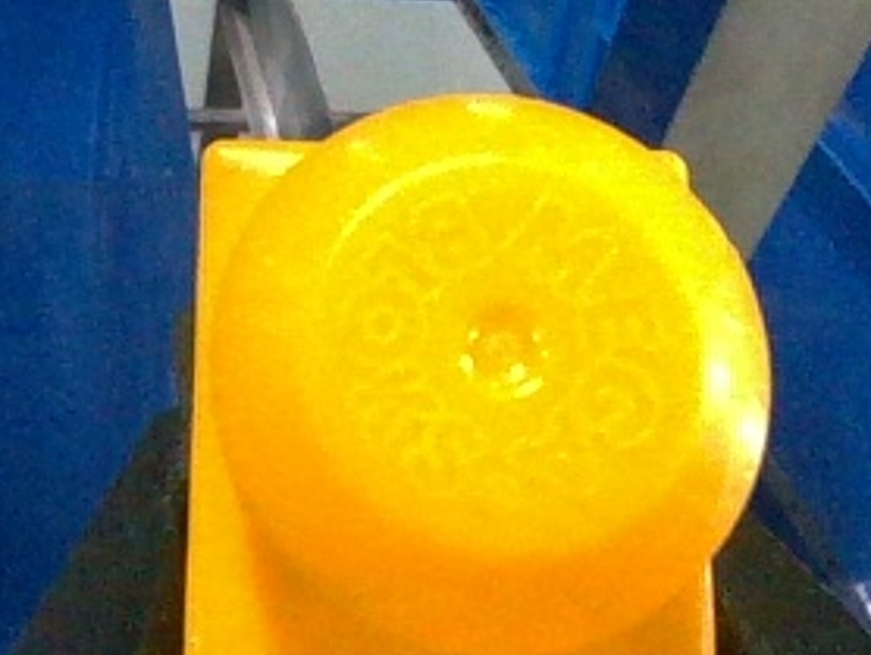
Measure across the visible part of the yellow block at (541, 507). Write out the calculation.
Real size ≈ 3.0 cm
Edge pixels: (188, 491), (739, 516)
Size in the image = sqrt((739 - 188)^2 + (516 - 491)^2) = 552 px
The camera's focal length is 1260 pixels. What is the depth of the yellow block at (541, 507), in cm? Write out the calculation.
Depth = focal length * real size / size in the image = 1260 * 3.0 / 552 = 6.8 cm
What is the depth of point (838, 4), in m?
0.26
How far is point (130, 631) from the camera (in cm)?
6.5
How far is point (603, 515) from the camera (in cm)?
6.4
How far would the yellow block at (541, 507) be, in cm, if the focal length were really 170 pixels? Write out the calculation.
Depth = focal length * real size / size in the image = 170 * 3.0 / 552 = 0.9 cm
